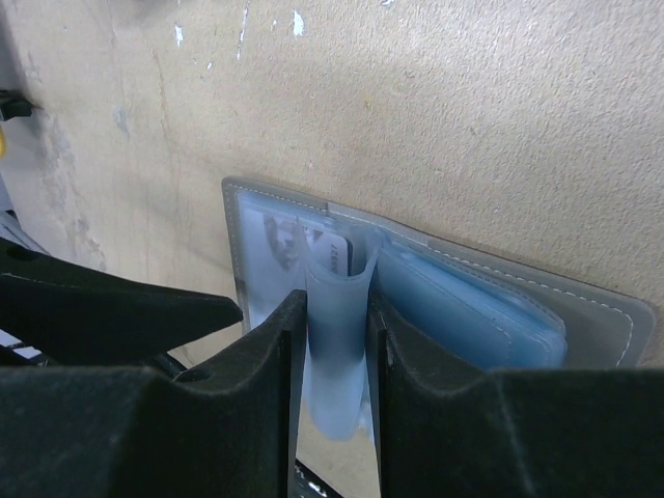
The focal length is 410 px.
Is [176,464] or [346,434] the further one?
[346,434]

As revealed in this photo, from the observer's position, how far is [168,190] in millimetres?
228

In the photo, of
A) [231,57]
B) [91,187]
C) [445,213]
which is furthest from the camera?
[91,187]

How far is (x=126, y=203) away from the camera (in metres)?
0.27

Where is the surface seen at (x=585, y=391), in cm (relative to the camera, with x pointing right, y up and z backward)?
(2.0, -1.1, -3.3)

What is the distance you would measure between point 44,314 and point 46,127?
24.5 centimetres

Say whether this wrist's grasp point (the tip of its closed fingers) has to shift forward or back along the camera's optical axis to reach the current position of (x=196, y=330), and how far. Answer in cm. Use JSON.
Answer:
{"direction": "forward", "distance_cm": 2.1}

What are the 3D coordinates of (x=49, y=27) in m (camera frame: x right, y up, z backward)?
(-0.181, 0.142, -0.251)

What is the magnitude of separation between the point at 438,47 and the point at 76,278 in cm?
14.3

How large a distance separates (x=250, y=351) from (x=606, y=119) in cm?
9.4

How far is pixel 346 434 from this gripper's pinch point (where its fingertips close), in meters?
0.07

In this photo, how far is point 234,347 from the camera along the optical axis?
3.64 inches

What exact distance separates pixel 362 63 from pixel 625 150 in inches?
2.93

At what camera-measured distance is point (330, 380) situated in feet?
0.51

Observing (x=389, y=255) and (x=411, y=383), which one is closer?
(x=411, y=383)

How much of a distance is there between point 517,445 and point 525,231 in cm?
8.9

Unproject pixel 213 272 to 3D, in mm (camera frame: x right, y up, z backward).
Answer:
(-70, -10, -228)

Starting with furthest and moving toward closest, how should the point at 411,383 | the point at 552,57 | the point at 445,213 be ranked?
the point at 445,213, the point at 552,57, the point at 411,383

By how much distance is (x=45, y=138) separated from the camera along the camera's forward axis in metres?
0.33

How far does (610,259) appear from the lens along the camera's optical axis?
0.10 m

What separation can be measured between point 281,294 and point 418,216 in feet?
0.25

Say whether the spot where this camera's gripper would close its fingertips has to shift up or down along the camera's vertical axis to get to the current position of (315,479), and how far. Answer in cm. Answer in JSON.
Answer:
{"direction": "down", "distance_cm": 11.7}

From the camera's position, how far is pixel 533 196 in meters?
0.10

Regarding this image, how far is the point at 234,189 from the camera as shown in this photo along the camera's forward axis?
0.612 feet

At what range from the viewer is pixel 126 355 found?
170 mm

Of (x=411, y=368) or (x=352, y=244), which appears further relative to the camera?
(x=352, y=244)

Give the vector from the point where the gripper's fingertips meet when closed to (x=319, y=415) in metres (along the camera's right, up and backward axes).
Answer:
(-0.007, -0.051, -0.020)
